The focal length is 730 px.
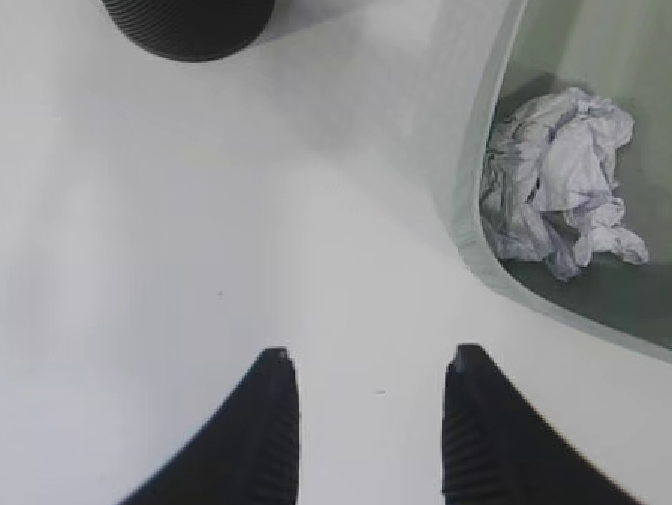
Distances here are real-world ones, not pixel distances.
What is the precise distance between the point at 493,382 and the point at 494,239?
0.696 ft

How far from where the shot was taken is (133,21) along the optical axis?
0.975 ft

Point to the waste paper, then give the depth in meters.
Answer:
[560, 177], 0.284 meters

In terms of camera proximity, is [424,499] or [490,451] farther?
[424,499]

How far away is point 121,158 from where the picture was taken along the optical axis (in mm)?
328

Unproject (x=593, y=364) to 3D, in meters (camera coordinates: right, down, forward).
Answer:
(0.115, 0.050, 0.328)

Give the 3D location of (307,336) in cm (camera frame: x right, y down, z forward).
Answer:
(-1.2, 3.6, 32.4)

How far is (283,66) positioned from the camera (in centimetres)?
33.5

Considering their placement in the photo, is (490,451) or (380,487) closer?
(490,451)

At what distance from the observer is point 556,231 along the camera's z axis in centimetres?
30.0

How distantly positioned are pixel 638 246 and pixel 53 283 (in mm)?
243

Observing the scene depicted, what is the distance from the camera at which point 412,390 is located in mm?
323

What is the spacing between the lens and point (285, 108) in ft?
1.093

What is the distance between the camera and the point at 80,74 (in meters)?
0.330

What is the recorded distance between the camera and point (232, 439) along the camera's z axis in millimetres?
90

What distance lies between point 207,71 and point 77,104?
0.058 meters

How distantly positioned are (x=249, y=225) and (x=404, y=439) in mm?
115

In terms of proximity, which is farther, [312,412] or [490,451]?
[312,412]
